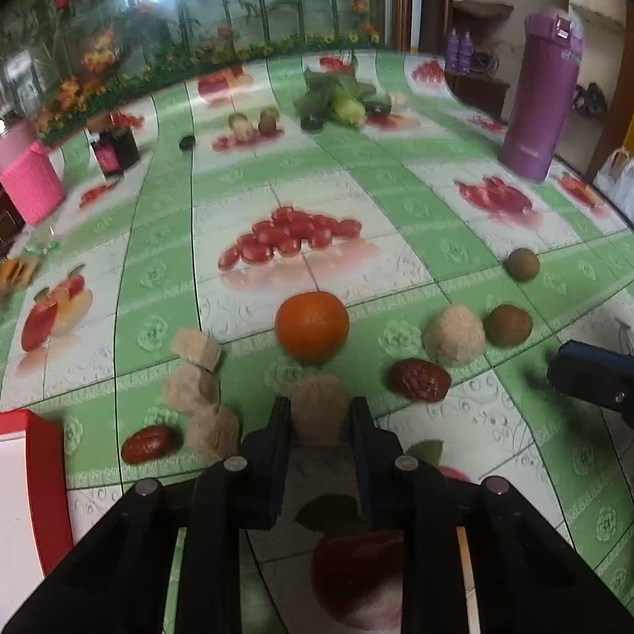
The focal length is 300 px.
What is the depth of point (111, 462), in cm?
11.3
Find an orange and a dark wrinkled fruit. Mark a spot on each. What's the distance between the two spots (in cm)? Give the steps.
Orange: pixel (311, 322), depth ≈ 12.2 cm
Dark wrinkled fruit: pixel (420, 380), depth ≈ 12.0 cm
Gap across the image ≈ 5.1 cm
Depth gap = 12.2 − 12.0 = 0.2 cm
Straight-line distance = √(gap across the image² + depth gap²) = √(5.1² + 0.2²) = 5.1 cm
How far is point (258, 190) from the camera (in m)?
0.23
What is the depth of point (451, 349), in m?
0.13
